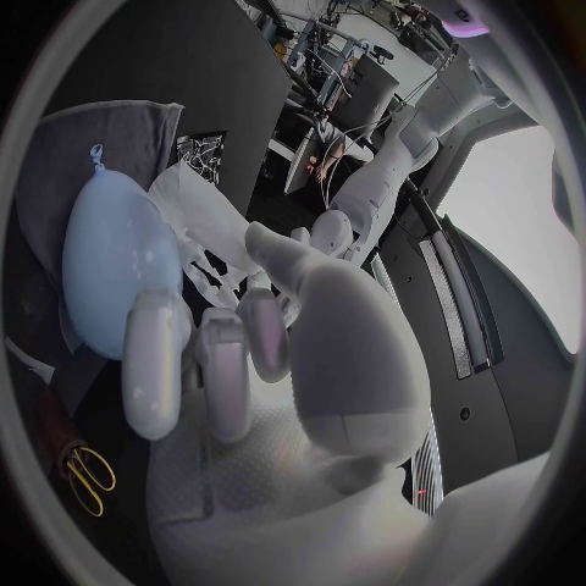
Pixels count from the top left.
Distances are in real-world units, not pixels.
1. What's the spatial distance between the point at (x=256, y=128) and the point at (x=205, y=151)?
Looks like 9.3 inches.
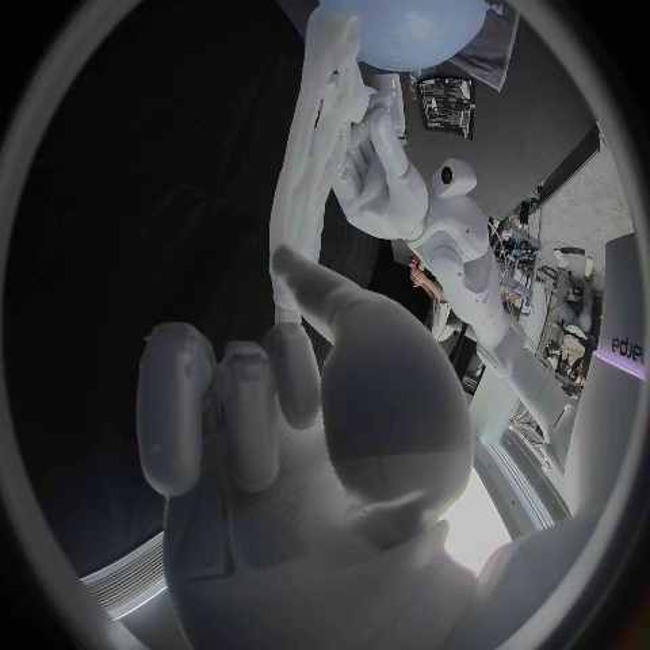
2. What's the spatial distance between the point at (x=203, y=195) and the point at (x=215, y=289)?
Looks like 9.8 inches.
